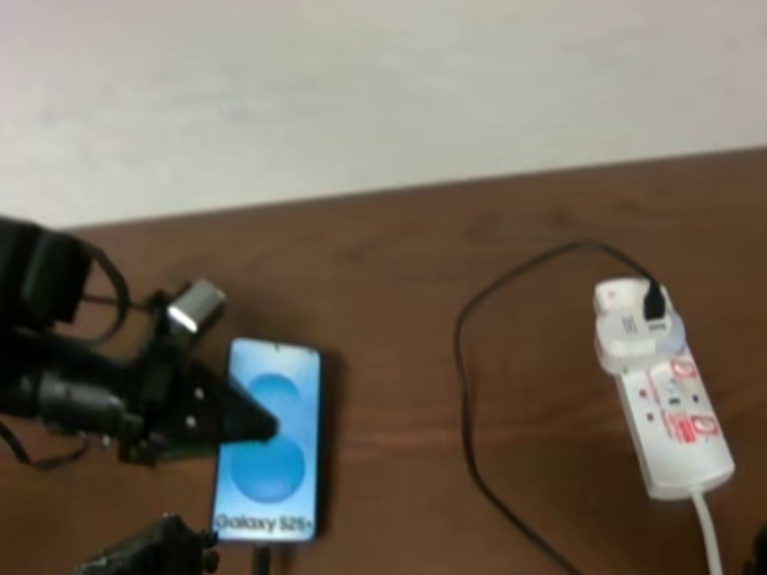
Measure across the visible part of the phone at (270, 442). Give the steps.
Actual size ≈ 15.5 cm
Edge pixels: (263, 542), (277, 345)
Apparent size = sqrt((277 - 263)^2 + (542 - 345)^2) = 197 px
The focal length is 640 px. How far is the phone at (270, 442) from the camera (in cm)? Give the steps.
Distance from the camera = focal length * actual size / apparent size = 640 * 15.5 / 197 = 50.4 cm
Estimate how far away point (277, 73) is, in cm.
62.8
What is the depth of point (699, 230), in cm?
64.6
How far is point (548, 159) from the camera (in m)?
0.722
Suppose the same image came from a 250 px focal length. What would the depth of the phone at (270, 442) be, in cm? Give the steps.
Distance from the camera = focal length * actual size / apparent size = 250 * 15.5 / 197 = 19.7 cm
